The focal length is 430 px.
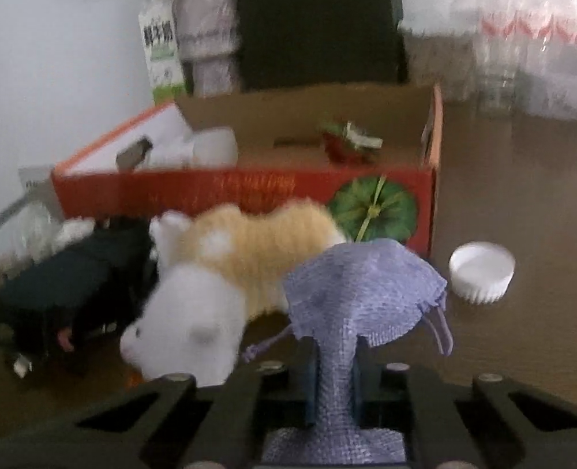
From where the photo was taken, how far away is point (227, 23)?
670mm

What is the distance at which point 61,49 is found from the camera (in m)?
0.943

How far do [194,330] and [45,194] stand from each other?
1.468ft

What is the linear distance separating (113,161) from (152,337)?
278 millimetres

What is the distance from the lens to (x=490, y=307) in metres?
0.235

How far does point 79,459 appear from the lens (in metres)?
0.055

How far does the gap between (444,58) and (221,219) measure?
1.606 feet

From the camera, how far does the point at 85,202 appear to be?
0.349m

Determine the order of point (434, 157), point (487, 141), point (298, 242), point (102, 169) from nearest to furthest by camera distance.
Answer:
1. point (298, 242)
2. point (434, 157)
3. point (102, 169)
4. point (487, 141)

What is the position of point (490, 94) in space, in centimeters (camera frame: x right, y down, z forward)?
(28.5, -20.4, 54.4)

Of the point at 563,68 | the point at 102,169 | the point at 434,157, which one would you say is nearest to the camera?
the point at 434,157

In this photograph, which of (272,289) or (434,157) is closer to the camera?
(272,289)

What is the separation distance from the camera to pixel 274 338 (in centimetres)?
24.1

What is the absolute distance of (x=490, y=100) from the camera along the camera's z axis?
0.547 metres

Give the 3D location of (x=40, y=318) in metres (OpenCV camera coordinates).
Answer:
(-0.149, 0.048, 0.222)

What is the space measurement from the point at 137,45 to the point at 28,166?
2.164 feet

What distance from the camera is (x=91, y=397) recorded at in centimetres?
22.0

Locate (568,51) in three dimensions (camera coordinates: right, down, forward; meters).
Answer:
(0.434, -0.298, 0.527)

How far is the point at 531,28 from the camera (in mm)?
536

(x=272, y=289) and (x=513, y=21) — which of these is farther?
(x=513, y=21)

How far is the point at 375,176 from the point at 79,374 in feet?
0.732

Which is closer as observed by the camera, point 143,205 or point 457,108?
point 143,205

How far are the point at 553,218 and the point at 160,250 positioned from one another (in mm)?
304
